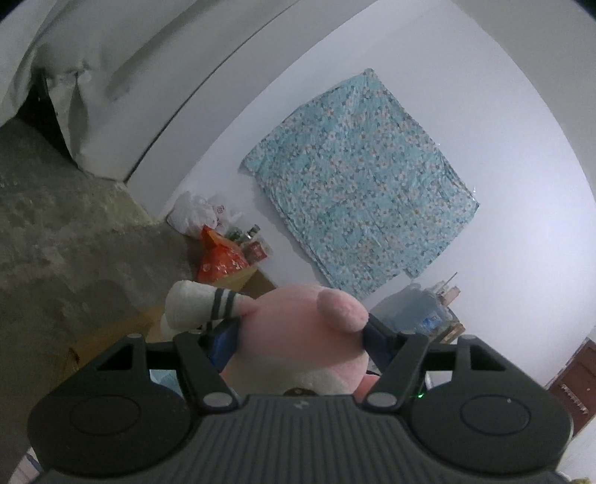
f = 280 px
| blue flowered cloth (x, y) | (361, 186) |
| distant one of point (533, 206), the pink plush toy near (298, 335) | Point (533, 206) |
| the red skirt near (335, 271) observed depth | No red skirt visible |
